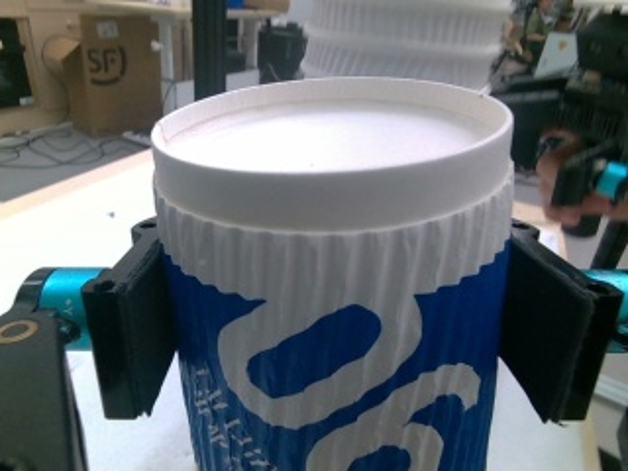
Q: Estimate the distance from the camera to the cardboard box @ <124, 63>. I need it in inches.
A: 96.8 inches
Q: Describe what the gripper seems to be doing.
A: gripping a paper cup
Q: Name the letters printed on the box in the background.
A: SF
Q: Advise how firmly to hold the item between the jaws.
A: gently, to avoid crushing it
